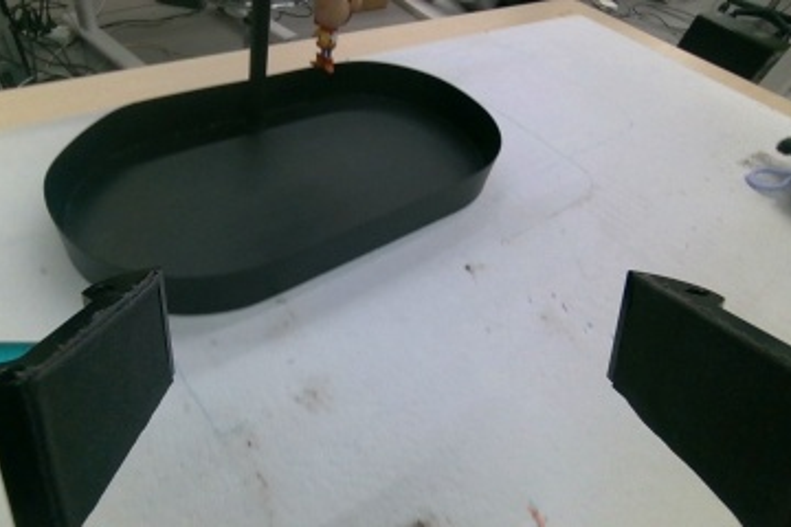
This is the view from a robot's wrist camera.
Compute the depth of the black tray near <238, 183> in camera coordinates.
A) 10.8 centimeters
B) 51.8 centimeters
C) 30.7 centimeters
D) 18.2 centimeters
C
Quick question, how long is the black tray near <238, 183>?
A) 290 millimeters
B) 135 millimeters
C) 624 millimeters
A
